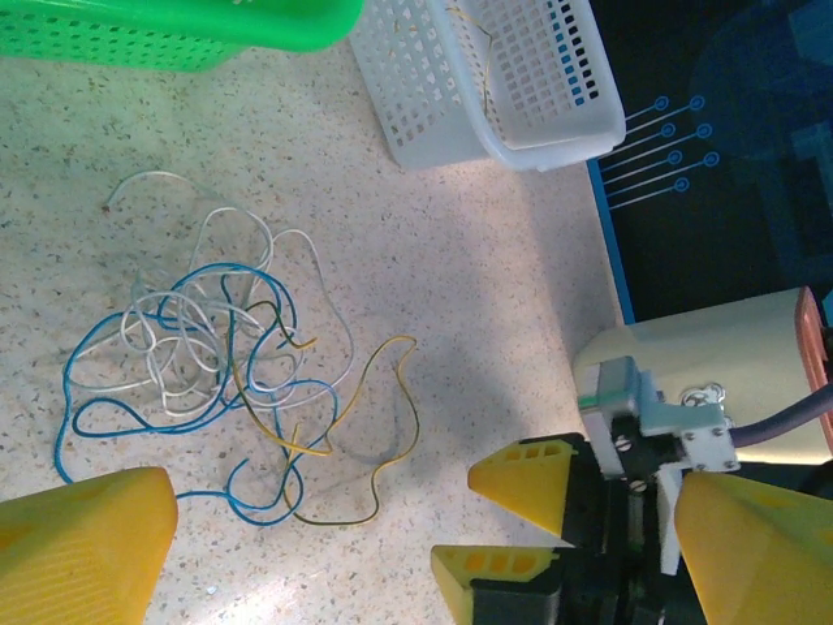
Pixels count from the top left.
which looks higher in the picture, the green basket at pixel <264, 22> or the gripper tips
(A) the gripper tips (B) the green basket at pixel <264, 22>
B
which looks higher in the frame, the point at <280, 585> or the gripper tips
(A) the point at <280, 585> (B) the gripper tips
B
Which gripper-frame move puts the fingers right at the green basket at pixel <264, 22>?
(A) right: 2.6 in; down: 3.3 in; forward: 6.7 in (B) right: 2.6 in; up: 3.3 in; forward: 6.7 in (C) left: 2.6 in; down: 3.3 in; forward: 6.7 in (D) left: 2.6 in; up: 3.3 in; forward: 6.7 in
D
